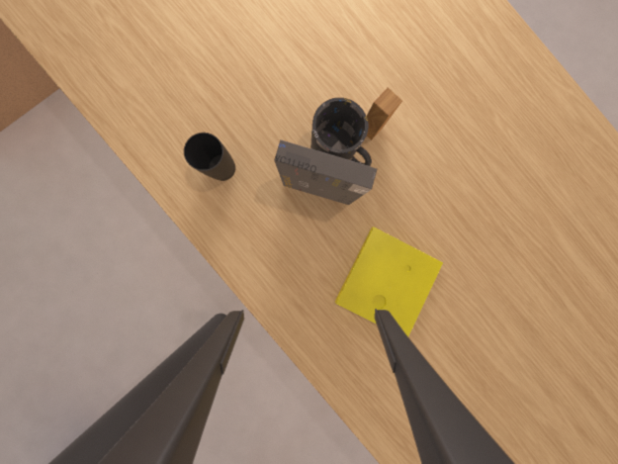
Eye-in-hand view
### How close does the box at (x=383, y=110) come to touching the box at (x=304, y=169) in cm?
9.3

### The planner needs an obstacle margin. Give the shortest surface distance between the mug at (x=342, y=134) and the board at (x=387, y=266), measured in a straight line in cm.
9.3

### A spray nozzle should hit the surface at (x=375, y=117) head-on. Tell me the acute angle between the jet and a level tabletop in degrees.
0

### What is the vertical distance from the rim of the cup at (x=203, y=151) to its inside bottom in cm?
7.9

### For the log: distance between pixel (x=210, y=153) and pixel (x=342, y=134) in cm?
21.7

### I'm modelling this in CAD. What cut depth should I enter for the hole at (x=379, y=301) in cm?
0.5

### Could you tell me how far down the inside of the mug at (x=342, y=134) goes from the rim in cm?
7.9

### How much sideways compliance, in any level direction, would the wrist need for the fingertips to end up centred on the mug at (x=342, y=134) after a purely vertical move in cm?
19.0

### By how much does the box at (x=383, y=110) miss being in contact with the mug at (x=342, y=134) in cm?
1.6

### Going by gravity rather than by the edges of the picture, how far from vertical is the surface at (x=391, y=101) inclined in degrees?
90

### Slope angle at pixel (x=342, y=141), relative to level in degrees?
0

